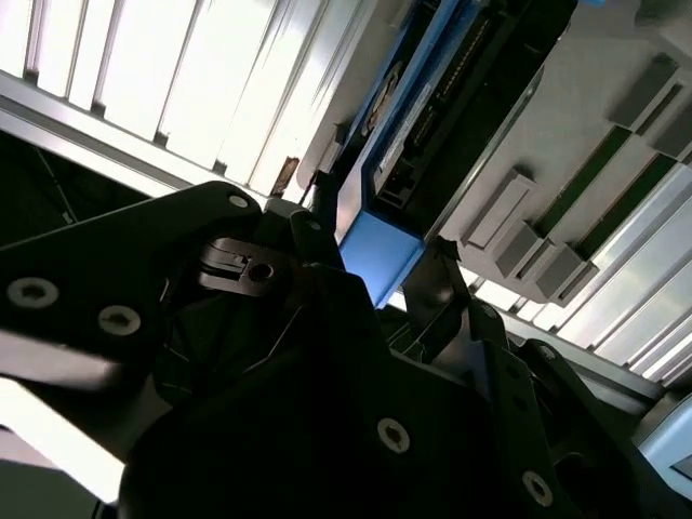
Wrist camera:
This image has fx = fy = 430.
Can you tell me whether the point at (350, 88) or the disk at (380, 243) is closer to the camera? The disk at (380, 243) is closer.
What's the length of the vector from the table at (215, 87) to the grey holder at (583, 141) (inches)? About 8.8 inches apart.
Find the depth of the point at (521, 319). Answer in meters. The camera is 0.333 meters from the point at (521, 319).
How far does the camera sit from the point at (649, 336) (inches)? It's about 13.3 inches away.
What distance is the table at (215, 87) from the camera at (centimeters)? About 25.3 centimeters.
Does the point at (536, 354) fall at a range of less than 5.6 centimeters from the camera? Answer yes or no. no
